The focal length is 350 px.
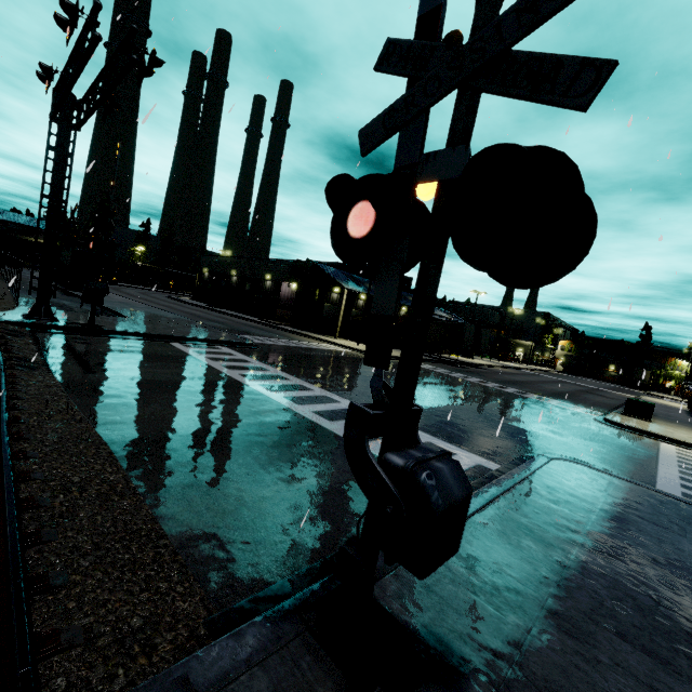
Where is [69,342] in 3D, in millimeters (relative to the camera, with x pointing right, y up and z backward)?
(-9893, 136, -12391)

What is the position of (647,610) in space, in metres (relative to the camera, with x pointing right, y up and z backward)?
(3.45, -3.03, -3.96)

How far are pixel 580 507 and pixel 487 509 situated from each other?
88.0 inches

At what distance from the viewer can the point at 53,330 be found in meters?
13.5

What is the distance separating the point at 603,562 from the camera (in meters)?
4.75

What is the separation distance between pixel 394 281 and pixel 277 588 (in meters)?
3.22

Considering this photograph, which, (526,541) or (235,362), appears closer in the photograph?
(526,541)

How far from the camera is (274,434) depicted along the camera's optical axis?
7680 millimetres

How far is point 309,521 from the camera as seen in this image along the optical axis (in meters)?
4.78

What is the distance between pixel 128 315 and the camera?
21.2 m

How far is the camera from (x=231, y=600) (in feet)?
10.9

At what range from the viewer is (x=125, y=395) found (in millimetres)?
8227

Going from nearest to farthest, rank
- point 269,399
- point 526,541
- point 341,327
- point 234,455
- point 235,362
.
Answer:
point 526,541 → point 234,455 → point 269,399 → point 235,362 → point 341,327

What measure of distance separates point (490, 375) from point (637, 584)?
30669 millimetres

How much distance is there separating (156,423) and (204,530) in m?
3.57

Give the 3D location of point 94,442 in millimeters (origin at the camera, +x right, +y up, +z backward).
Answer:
(-4129, -1590, -5684)

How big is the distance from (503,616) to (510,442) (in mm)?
8312

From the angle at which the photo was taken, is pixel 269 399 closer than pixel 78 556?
No

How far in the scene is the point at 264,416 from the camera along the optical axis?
28.5 ft

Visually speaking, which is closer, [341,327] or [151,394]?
[151,394]

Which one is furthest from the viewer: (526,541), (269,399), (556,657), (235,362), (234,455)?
(235,362)

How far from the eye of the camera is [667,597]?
4.28m

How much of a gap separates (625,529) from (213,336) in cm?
1853
